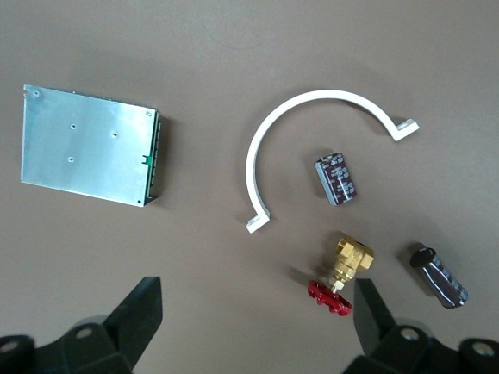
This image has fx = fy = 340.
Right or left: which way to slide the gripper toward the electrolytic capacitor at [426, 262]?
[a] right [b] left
a
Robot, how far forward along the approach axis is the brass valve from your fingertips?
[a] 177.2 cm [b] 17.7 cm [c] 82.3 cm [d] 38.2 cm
b
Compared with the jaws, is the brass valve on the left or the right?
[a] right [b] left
a
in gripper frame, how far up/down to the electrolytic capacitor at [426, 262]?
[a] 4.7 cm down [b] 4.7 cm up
a
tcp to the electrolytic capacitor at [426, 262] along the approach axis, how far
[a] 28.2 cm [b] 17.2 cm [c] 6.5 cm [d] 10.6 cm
b
